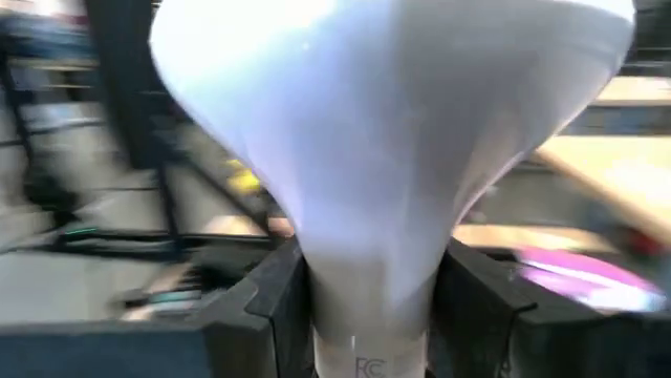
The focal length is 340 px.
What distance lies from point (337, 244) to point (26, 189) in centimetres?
78.7

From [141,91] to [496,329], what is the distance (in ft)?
1.869

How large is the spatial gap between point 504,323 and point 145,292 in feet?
1.966

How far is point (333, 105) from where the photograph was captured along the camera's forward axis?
5.7 centimetres

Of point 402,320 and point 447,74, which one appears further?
point 402,320

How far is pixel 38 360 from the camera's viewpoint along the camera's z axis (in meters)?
0.035

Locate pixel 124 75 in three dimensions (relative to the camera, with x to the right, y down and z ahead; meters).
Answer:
(-0.306, -0.165, 0.489)

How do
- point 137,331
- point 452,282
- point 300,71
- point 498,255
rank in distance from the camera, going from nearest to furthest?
point 137,331
point 300,71
point 452,282
point 498,255

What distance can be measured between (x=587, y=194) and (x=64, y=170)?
1.147 m

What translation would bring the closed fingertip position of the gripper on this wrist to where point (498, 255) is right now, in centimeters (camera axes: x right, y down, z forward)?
(27.4, 9.7, 47.5)

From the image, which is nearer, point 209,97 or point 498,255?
point 209,97

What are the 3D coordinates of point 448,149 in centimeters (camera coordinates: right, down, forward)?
(2.1, -0.7, 6.2)

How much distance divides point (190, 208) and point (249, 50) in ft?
1.973

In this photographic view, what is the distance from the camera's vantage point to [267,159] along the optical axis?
2.63 inches

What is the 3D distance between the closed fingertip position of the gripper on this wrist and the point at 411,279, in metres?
0.032

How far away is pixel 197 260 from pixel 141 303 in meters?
0.109

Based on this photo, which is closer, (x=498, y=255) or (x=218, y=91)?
(x=218, y=91)

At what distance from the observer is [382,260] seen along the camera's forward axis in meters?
0.074

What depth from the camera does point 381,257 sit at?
0.242 feet

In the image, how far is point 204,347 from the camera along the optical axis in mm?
35

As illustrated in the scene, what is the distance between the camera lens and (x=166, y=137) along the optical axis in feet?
1.767

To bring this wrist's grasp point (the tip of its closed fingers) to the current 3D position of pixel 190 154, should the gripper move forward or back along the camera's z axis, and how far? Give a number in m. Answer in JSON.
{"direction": "forward", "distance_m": 0.455}

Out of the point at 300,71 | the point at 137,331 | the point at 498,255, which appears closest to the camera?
the point at 137,331

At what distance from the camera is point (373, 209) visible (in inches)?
2.68

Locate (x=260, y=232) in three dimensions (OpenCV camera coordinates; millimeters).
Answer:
(-132, 78, 608)

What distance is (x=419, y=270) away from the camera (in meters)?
0.077

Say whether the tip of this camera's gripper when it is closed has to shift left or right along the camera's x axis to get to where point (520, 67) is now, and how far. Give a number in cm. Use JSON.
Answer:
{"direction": "right", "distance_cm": 2.0}
